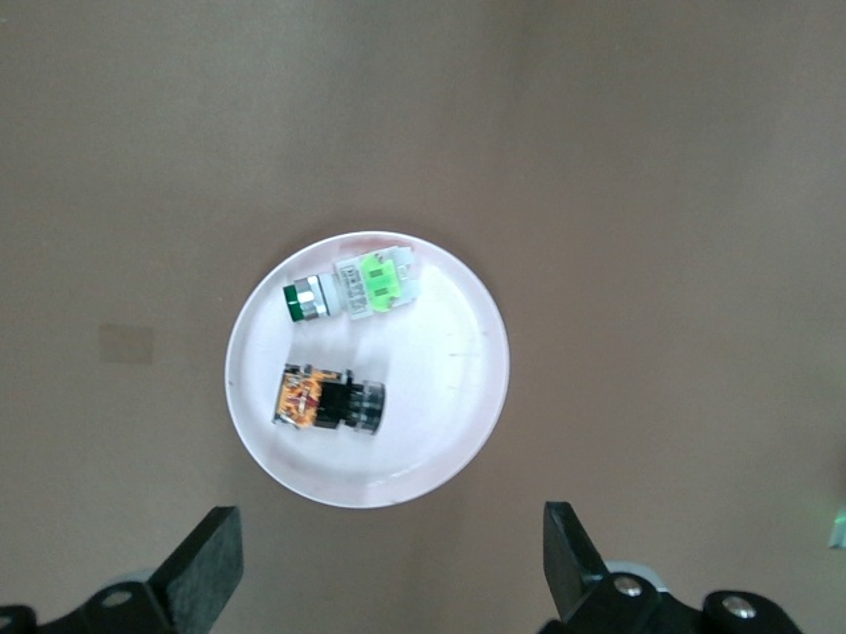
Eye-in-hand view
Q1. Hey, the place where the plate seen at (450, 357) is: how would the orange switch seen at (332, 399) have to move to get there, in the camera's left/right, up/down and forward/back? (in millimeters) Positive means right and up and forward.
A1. +75, +23, +44

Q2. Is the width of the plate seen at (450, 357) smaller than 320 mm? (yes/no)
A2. yes

